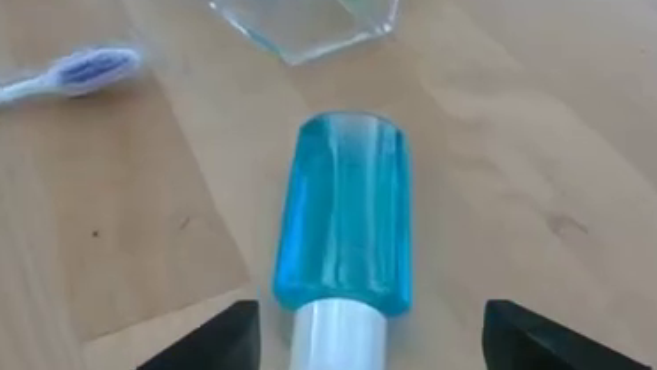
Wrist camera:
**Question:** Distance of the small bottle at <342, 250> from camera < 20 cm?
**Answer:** Yes

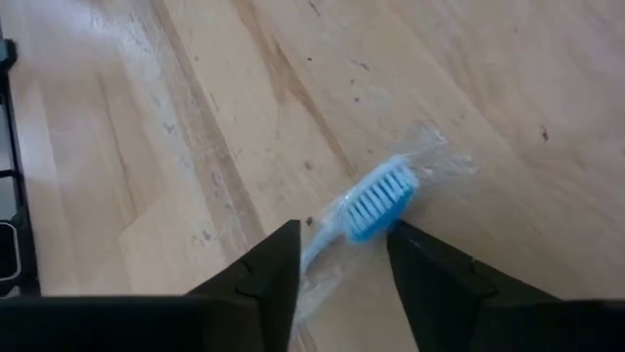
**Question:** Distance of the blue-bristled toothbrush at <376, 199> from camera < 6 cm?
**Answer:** No

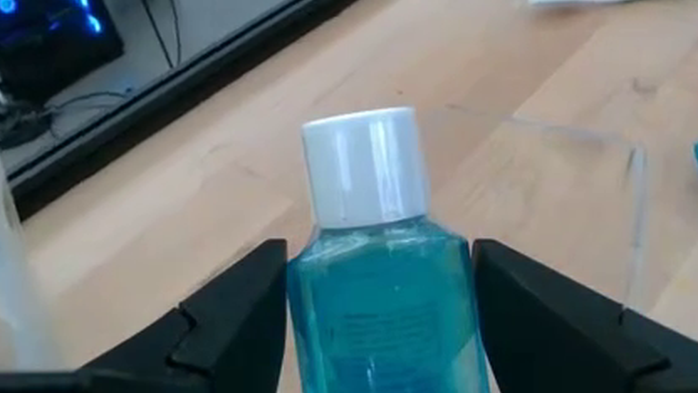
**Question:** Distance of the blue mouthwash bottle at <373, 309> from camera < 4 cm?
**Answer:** No

